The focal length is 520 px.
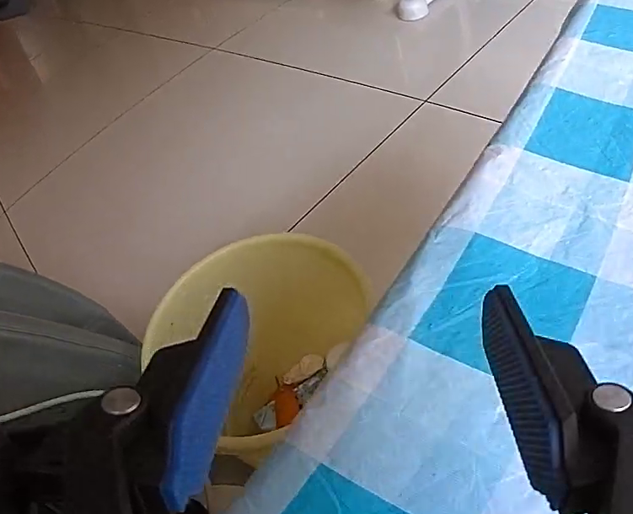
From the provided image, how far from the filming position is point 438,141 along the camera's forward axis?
904mm

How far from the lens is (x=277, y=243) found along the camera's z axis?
501mm

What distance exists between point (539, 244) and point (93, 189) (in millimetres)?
1145

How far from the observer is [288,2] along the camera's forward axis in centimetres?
154.7

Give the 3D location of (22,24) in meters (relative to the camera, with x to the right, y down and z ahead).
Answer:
(-1.991, -1.419, 2.772)

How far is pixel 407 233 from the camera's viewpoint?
794mm

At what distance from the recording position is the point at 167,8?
191.2 cm

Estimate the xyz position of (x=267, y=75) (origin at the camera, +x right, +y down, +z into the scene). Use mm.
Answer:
(-128, -452, 1247)

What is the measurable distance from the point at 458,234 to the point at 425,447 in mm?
93

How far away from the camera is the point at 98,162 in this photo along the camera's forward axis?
4.034 feet

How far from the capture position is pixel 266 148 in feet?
3.42

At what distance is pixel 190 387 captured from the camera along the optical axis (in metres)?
0.09

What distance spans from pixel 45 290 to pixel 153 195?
459 mm

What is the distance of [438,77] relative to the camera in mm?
1034

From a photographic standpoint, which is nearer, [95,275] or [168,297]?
[168,297]

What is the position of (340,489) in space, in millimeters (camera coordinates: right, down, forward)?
(6, 79, 163)

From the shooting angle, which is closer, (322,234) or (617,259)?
(617,259)

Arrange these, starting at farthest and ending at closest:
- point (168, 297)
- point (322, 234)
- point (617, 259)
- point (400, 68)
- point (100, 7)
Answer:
point (100, 7) → point (400, 68) → point (322, 234) → point (168, 297) → point (617, 259)

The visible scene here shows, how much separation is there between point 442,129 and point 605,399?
35.79 inches

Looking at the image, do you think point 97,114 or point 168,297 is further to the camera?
point 97,114

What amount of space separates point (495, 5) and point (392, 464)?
132.2 centimetres

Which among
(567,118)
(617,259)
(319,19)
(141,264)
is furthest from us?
(319,19)

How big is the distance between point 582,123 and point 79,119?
5.020 ft
